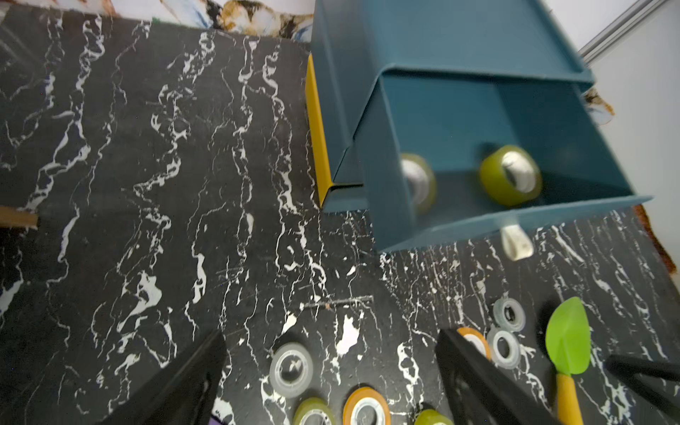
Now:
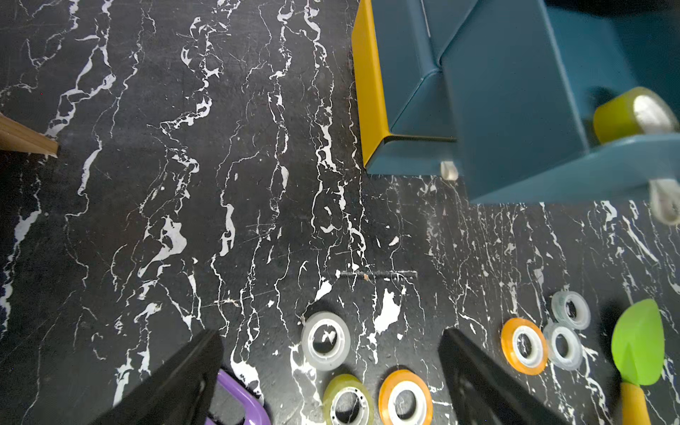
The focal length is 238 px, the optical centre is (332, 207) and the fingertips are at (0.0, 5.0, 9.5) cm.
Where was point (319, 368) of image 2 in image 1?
[287, 396]
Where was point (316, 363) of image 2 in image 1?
[283, 391]
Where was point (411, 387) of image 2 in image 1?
[371, 403]
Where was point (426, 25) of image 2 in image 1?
[345, 107]
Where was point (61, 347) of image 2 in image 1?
[46, 407]
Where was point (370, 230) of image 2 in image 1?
[329, 263]
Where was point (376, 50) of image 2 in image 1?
[320, 112]
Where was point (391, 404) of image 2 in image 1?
[353, 421]
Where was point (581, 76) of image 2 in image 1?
[471, 134]
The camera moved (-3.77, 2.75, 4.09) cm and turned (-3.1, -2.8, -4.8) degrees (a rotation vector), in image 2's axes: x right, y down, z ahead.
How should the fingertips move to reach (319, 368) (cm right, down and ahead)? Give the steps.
In image 1: (287, 396)
Lens distortion: small
Without the rotation = (287, 396) rotated by (3.1, 2.8, 4.8) degrees = (286, 371)
Disparity in x = 286 − 319 = -33 px
Pixels from centre = 286 − 332 = -46 px
Depth = (focal length × move right − pixels from centre × move ahead) ÷ disparity = (238 × (-3.77) − (-46) × 4.09) ÷ (-33) = (-897.26 − (-188.14)) ÷ (-33) = -709.12 ÷ (-33) = 21.5 cm
Right of the camera ≈ -1.2 cm
Down from the camera ≈ 13.6 cm
Offset = (right, down, depth) − fingertips = (-1.2, 13.6, 21.5) − (0.0, 5.0, 9.5) = (-1.2, 8.6, 12.0) cm
Would closing now pinch that exact spot? no
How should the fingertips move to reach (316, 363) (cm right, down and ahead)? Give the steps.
In image 1: (283, 391)
Lens distortion: small
Without the rotation = (283, 391) rotated by (3.1, 2.8, 4.8) degrees = (283, 366)
Disparity in x = 283 − 316 = -33 px
Pixels from centre = 283 − 332 = -49 px
Depth = (focal length × move right − pixels from centre × move ahead) ÷ disparity = (238 × (-3.77) − (-49) × 4.09) ÷ (-33) = (-897.26 − (-200.41)) ÷ (-33) = -696.85 ÷ (-33) = 21.1 cm
Right of the camera ≈ -1.4 cm
Down from the camera ≈ 12.9 cm
Offset = (right, down, depth) − fingertips = (-1.4, 12.9, 21.1) − (0.0, 5.0, 9.5) = (-1.4, 7.9, 11.6) cm
Would closing now pinch that exact spot? no
